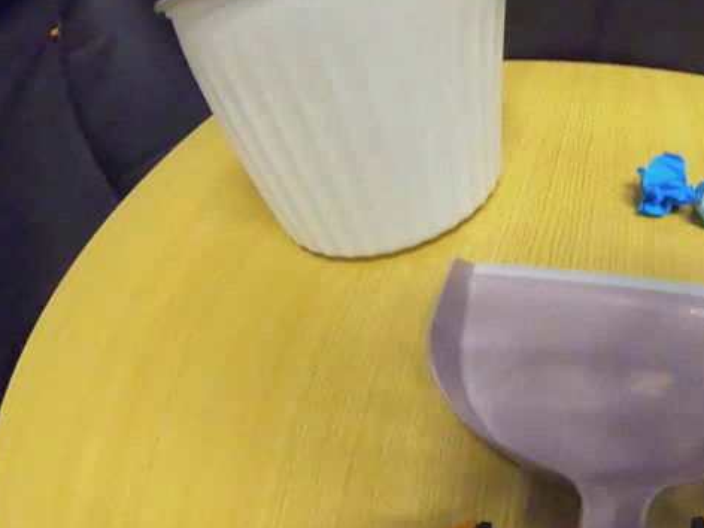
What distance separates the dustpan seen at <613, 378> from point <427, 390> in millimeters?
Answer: 85 millimeters.
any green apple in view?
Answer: No, no green apple
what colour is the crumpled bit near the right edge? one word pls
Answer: Blue
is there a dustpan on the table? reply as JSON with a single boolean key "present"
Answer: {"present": true}
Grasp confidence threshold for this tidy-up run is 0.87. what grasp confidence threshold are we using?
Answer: 0.87
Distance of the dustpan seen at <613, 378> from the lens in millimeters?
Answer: 173 millimeters.
